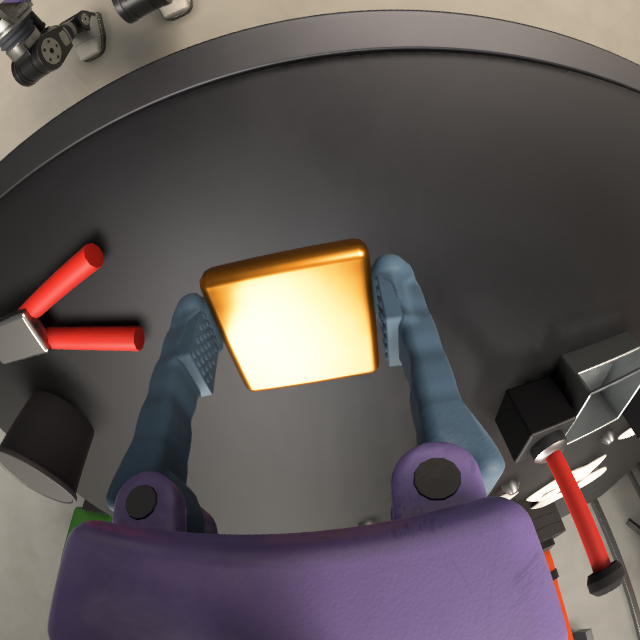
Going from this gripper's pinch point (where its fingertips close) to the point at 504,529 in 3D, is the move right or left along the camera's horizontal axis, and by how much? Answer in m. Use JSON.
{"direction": "right", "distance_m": 0.037}

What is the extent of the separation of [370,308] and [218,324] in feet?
0.213

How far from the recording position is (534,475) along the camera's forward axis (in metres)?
0.695

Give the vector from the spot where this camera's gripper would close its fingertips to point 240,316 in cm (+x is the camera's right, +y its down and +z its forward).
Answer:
(-2.1, 0.5, -0.7)

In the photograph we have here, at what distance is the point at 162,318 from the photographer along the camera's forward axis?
0.975 feet

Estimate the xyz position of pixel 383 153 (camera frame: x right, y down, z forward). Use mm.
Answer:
(50, -130, 221)

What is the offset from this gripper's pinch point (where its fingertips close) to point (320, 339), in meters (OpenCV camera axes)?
(0.012, 0.015, 0.003)

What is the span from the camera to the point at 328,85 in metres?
0.187

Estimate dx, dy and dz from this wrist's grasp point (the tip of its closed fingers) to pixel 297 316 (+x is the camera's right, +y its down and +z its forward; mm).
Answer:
(3, 5, -5)

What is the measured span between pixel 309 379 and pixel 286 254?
64mm

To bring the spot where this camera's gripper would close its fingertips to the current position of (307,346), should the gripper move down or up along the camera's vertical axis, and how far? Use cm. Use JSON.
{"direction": "down", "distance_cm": 1.9}

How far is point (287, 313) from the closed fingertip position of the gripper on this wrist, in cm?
0.7

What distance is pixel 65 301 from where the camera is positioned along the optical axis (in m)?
0.273

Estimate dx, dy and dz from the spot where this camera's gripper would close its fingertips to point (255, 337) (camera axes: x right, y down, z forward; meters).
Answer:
(-0.016, 0.015, 0.000)

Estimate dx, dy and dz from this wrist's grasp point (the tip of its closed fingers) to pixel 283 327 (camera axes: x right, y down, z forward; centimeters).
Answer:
(-0.3, 1.0, -0.2)

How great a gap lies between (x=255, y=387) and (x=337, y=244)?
8.2cm

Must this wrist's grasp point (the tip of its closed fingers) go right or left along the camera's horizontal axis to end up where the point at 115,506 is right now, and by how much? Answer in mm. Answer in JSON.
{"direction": "left", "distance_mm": 36}

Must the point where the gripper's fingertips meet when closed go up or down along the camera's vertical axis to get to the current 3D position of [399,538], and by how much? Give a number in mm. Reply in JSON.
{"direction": "down", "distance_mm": 37}

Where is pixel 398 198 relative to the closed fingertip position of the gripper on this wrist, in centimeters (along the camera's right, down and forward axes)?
(7.7, -9.4, 10.8)

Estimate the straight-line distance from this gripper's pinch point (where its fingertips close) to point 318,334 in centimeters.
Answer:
1.7
